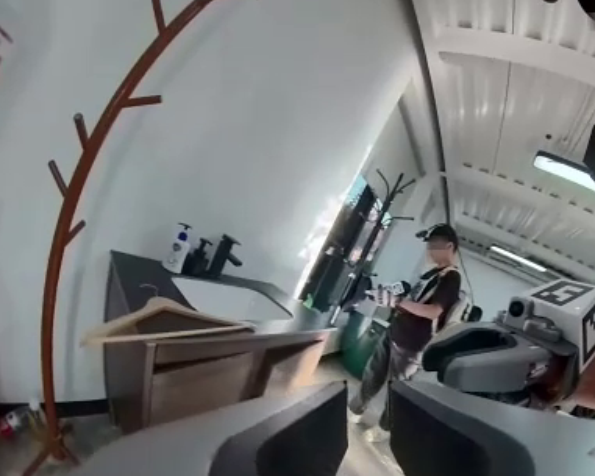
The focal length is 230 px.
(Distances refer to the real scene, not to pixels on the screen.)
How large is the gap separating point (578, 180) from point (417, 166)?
5.939 ft

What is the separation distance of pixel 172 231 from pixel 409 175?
2.56 metres

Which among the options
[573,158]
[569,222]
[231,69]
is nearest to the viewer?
[231,69]

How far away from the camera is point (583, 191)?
4.230 feet

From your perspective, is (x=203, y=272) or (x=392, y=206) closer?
(x=203, y=272)

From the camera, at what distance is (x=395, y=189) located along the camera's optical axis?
57.82 inches

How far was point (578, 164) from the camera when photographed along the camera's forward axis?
3.234 feet

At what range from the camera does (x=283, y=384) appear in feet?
2.68

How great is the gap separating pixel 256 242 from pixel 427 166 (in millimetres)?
2471

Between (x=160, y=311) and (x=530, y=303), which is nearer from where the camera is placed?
(x=530, y=303)

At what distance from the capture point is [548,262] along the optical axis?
2.51 m

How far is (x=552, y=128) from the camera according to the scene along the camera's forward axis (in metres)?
1.16

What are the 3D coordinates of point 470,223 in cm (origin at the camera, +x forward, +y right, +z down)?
(349.5, 305.5, -34.5)

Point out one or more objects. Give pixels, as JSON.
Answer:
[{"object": "wall", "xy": [102, 186]}]

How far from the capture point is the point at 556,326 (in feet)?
0.39

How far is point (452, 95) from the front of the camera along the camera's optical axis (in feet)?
5.65

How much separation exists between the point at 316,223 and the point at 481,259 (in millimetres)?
3839

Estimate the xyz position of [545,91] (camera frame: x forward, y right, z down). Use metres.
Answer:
(0.987, 1.662, -1.191)
